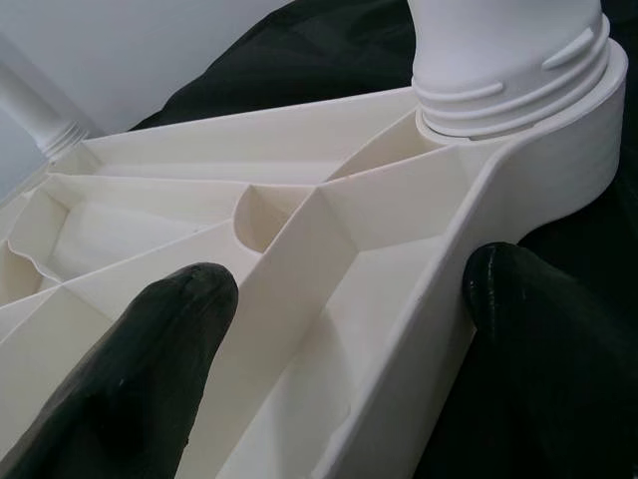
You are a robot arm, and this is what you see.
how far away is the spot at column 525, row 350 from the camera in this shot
Around 74 millimetres.
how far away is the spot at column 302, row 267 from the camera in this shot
Around 127 millimetres.
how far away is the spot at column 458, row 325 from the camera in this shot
Around 94 millimetres.
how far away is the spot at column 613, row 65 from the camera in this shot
Around 97 millimetres.
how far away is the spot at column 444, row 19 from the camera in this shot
Around 98 millimetres.
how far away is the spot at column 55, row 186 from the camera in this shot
Around 291 millimetres.
